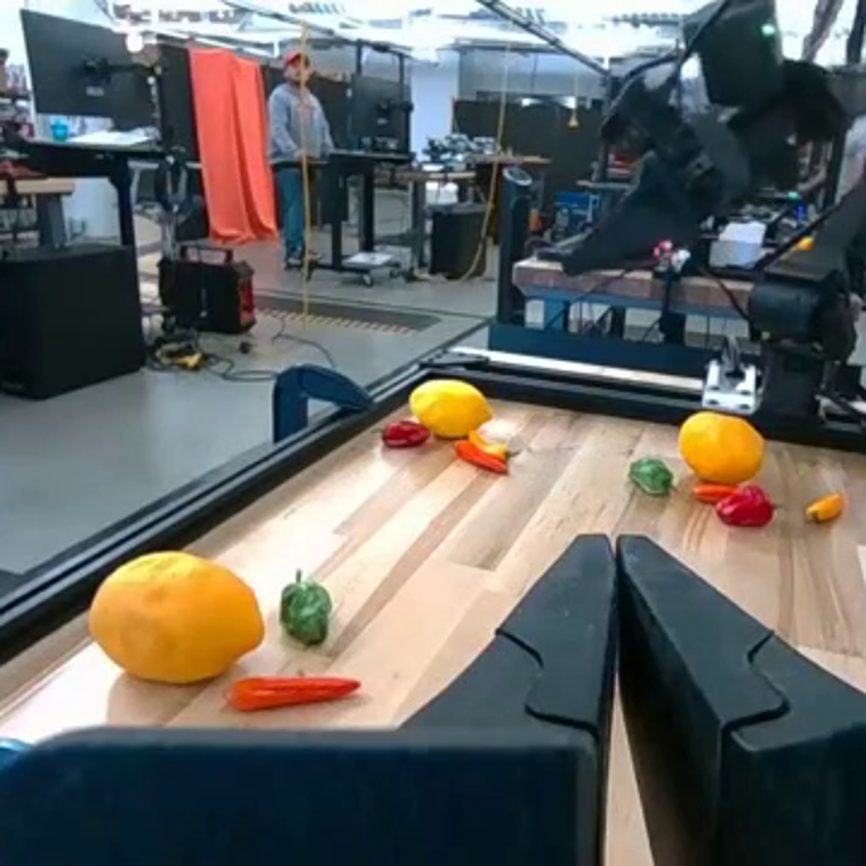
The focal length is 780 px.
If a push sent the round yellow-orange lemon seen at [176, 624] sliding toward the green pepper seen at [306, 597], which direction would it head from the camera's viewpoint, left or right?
right
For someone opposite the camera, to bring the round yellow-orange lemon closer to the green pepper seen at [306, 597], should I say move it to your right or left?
left
